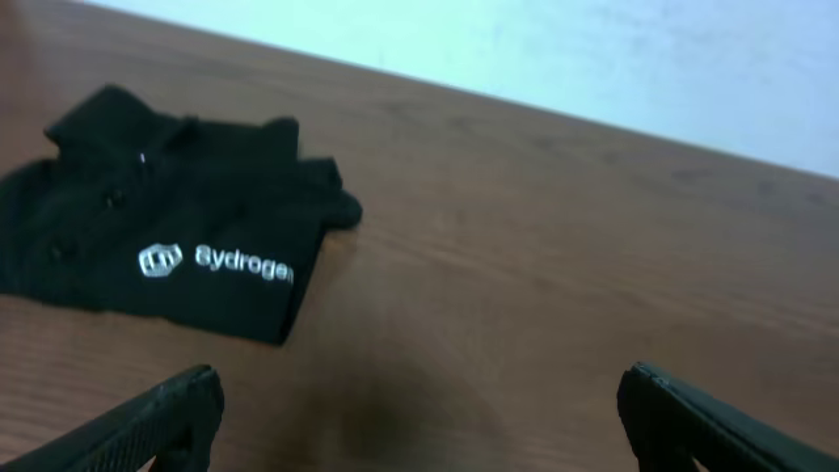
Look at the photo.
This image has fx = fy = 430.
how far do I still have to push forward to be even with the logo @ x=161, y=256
Roughly 150mm.

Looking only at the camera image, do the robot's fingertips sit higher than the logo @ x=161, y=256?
No.

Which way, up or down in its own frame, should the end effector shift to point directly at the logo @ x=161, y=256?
In the gripper's frame, pointing straight at the logo @ x=161, y=256 requires the gripper to move down.

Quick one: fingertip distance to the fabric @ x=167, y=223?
roughly 244mm

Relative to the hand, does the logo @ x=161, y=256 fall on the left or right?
I'm going with left.

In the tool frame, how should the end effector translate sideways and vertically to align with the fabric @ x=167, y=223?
Move the gripper 164mm to the left and 40mm down.

